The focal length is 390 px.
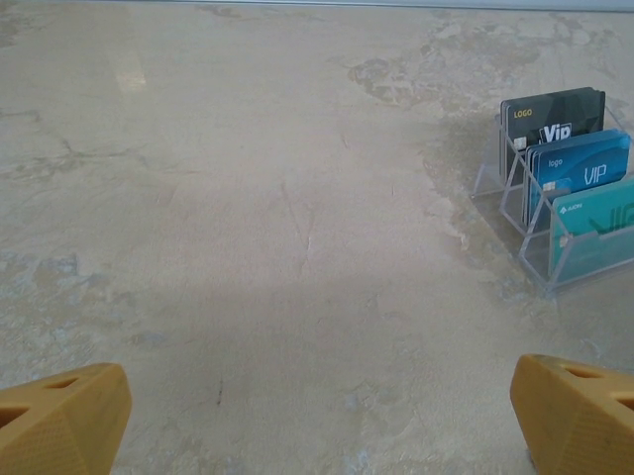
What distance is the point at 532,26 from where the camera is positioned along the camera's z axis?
19.51 inches

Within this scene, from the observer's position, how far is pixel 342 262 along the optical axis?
266mm

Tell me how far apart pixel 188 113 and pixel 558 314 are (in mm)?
329

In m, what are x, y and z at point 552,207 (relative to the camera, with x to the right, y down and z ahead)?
(0.156, -0.018, 0.250)

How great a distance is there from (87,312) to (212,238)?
87mm

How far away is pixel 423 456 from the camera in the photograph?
0.663 ft

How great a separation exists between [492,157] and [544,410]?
24.0cm

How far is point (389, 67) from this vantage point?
1.344 ft

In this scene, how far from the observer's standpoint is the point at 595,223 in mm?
262

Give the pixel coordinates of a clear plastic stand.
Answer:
(515,212)

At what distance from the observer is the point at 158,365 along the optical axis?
21.6 centimetres

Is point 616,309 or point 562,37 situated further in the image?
point 562,37

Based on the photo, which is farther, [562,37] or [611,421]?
[562,37]

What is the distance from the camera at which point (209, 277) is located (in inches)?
9.87

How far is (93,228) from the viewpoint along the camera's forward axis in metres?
0.264

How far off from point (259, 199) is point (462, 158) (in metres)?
0.182

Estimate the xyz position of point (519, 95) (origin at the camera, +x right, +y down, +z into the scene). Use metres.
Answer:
(0.217, -0.147, 0.402)

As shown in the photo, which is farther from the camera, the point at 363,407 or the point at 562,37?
the point at 562,37
